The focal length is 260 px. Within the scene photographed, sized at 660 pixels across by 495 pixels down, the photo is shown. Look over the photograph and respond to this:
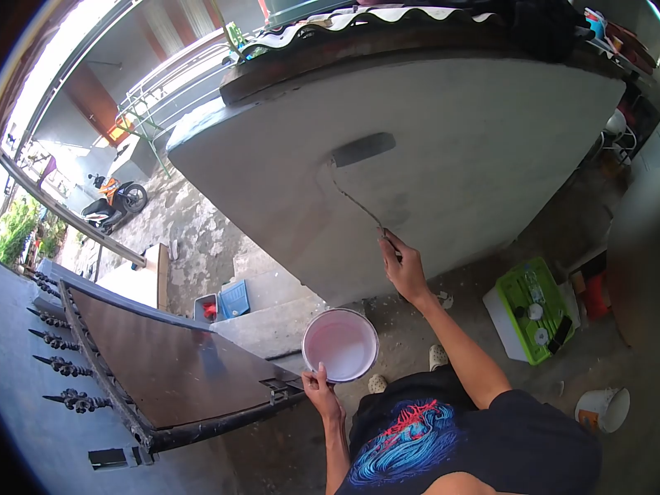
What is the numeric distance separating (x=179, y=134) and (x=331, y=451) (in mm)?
642

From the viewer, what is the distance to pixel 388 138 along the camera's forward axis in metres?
0.41

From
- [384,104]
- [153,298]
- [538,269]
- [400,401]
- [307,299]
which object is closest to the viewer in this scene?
[384,104]

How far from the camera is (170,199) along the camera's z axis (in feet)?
10.85

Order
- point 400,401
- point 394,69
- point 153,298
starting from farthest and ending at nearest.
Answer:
point 153,298 > point 400,401 > point 394,69

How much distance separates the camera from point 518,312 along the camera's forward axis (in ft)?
3.28

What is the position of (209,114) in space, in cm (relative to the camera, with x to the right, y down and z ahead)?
(-19.9, -21.1, 33.5)

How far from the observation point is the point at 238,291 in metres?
1.91

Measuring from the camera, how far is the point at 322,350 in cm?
66.9

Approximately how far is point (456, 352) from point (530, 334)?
40.43 inches

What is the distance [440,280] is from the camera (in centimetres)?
149.6

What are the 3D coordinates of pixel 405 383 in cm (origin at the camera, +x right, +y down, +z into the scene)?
(17.1, 32.0, 51.6)

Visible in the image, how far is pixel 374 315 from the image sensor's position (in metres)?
1.51

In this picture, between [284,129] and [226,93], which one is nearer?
[226,93]

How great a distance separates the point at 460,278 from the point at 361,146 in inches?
52.70

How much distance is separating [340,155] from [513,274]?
3.852ft

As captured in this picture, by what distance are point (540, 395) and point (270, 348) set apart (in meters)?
1.85

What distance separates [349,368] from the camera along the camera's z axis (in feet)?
2.06

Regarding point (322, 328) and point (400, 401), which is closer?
point (400, 401)

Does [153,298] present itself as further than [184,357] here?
Yes

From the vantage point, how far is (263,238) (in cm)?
65.6

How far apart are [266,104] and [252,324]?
4.913 ft

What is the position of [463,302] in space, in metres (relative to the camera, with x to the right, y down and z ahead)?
(0.827, 0.346, 1.406)
